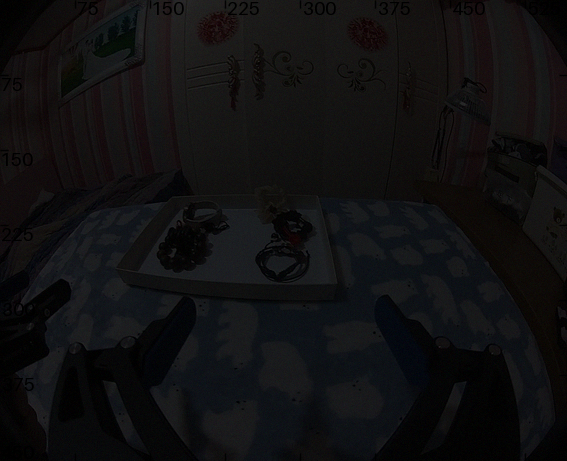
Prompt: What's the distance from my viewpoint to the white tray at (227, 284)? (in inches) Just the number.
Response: 10.2

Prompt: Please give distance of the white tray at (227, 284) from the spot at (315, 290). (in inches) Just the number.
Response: 4.3

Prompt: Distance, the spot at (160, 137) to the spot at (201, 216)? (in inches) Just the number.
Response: 63.1

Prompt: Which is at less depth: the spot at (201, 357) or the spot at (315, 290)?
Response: spot at (201, 357)

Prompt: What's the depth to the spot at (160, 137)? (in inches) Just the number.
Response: 60.0

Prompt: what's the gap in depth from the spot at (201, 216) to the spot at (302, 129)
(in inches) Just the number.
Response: 23.1

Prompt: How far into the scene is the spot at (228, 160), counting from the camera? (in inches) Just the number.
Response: 43.8

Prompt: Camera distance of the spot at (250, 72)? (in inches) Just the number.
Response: 33.1

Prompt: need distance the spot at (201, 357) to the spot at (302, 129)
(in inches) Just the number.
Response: 42.7

